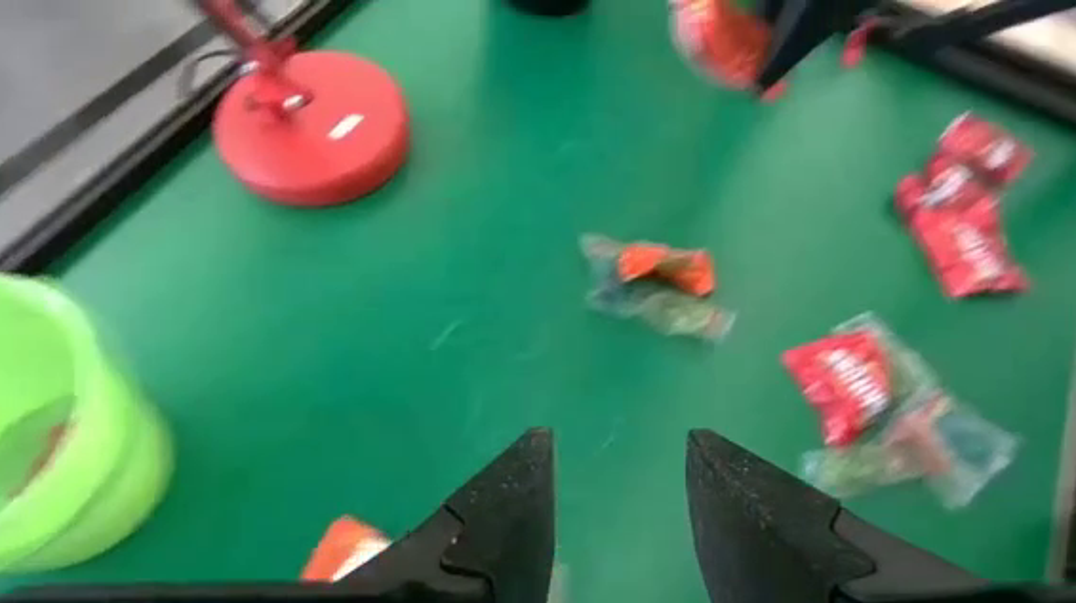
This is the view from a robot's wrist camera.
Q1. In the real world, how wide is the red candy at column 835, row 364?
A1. roughly 6.2 cm

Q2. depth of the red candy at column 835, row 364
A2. roughly 45.3 cm

